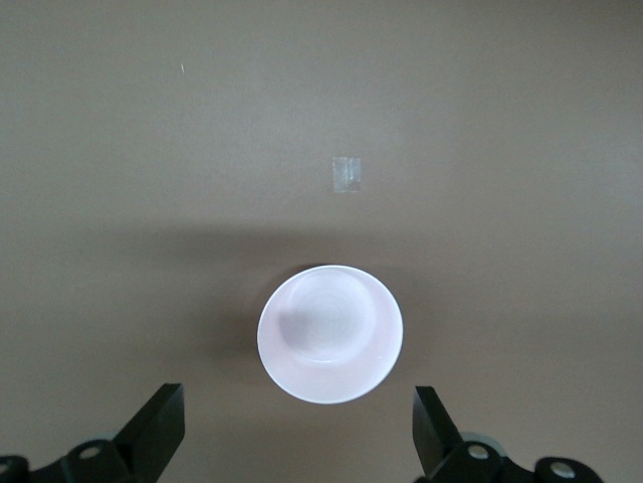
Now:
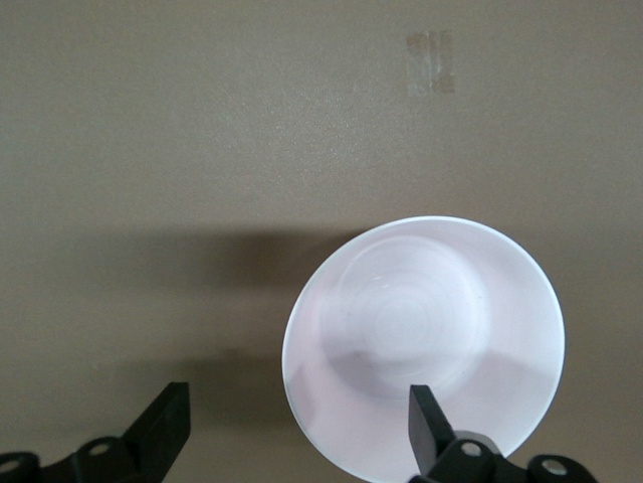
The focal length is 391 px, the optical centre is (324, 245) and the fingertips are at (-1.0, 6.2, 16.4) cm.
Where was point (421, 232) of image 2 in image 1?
[339, 269]
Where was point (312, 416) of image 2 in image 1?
[273, 363]
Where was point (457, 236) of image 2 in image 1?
[359, 276]
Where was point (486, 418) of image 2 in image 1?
[365, 372]
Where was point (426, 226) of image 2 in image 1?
[342, 268]
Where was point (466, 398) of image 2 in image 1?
[359, 362]
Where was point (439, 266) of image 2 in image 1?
[349, 287]
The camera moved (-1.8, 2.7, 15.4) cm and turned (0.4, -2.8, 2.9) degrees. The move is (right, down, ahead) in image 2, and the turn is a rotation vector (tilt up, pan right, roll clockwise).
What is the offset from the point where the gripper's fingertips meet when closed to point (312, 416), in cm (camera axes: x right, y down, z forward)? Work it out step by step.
Same point in image 1: (273, 363)
Lens distortion: small
Without the rotation = (273, 363) rotated by (-0.4, 2.8, -2.9) degrees = (298, 367)
Parallax in y = 367 - 416 = -49 px
Pixels from centre = 367 - 245 = 122 px
Depth = (focal length * move down - pixels from centre * move ahead) / parallax = (391 * 2.7 - 122 * 15.4) / (-49) = (1055.7 - 1878.8) / (-49) = -823.1 / (-49) = 16.8 cm
Right of the camera = (x - centre x) * depth / focal length = (312 - 324) * 16.8 / 391 = -0.5 cm
Down from the camera = (y - centre y) * depth / focal length = (416 - 245) * 16.8 / 391 = 7.3 cm
Offset = (right, down, depth) - fingertips = (-0.5, 7.3, 16.8) - (-1.0, 6.2, 16.4) = (0.5, 1.1, 0.4) cm
Is that point where the fingertips would close? maybe
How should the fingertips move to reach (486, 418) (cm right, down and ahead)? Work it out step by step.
Same point in image 1: (365, 372)
Lens distortion: small
Without the rotation = (365, 372) rotated by (-0.4, 2.8, -2.9) degrees = (391, 373)
Parallax in x = 391 - 486 = -95 px
Pixels from centre = 391 - 324 = 67 px
Depth = (focal length * move right - pixels from centre * move ahead) / parallax = (391 * (-1.8) - 67 * 15.4) / (-95) = (-703.8 - 1031.8) / (-95) = -1735.6 / (-95) = 18.3 cm
Right of the camera = (x - centre x) * depth / focal length = (486 - 324) * 18.3 / 391 = 7.6 cm
Down from the camera = (y - centre y) * depth / focal length = (418 - 245) * 18.3 / 391 = 8.1 cm
Offset = (right, down, depth) - fingertips = (7.6, 8.1, 18.3) - (-1.0, 6.2, 16.4) = (8.6, 1.9, 1.9) cm
Is that point where the fingertips would close? no
